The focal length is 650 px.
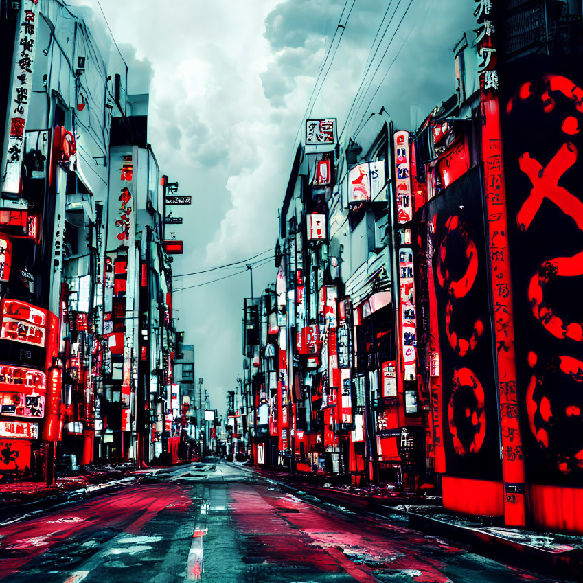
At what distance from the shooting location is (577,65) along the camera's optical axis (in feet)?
45.1

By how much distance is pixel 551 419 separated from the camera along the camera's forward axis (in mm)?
12953

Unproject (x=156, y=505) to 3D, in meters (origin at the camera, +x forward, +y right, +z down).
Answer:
(19.81, -4.10, 6.52)

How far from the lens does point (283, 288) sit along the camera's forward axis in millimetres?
73192

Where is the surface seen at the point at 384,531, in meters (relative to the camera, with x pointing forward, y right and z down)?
(13.96, 1.98, 5.11)

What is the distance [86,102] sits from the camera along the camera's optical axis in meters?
54.2

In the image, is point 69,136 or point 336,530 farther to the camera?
point 69,136

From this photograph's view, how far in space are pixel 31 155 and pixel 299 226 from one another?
3197 cm

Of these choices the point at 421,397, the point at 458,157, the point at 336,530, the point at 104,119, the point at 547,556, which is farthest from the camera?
the point at 104,119

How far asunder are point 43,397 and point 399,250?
2026 cm

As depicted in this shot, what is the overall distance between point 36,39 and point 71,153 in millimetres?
7385

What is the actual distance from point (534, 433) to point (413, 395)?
15043mm

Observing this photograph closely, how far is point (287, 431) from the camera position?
68384mm

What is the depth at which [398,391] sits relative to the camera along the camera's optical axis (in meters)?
29.7

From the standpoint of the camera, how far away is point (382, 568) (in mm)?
8934

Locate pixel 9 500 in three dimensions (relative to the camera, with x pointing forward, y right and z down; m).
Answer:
(21.10, -9.16, 6.81)

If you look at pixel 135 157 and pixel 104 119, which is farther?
pixel 135 157

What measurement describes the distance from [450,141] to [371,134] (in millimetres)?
19381

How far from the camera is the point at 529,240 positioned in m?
13.8

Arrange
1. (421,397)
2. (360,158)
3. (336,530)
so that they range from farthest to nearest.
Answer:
1. (360,158)
2. (421,397)
3. (336,530)

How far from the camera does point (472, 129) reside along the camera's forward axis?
54.8ft

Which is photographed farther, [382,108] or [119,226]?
[119,226]

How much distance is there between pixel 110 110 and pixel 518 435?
62.4 metres
